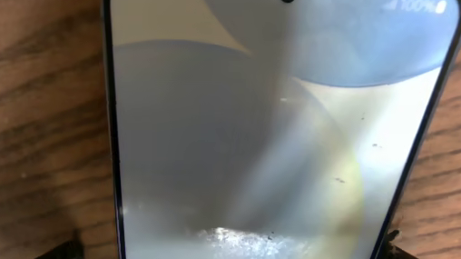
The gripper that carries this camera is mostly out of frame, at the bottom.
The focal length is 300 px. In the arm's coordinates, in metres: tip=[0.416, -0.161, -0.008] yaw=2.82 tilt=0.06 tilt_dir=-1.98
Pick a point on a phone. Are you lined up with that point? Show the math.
Phone: pixel (274, 83)
Going straight down, the gripper lands at: (211, 256)
Gap right in the image ≈ 0.014 m
Gap up in the image ≈ 0.056 m
Image right, in the arm's axes = (cos(yaw), sin(yaw)) = (cos(2.82), sin(2.82)) = (-0.949, 0.316)
Image up, in the arm's axes = (-sin(yaw), cos(yaw)) = (-0.316, -0.949)
Move = gap right · image right + gap up · image up = 0.014 · (-0.949, 0.316) + 0.056 · (-0.316, -0.949) = (-0.031, -0.049) m
Target = tip + move = (0.416, -0.161) + (-0.031, -0.049) = (0.385, -0.210) m
Distance to move = √((-0.031)² + (-0.049)²) = 0.058 m
Lined up (within 0.02 m)? 0.058 ≥ 0.02, so no
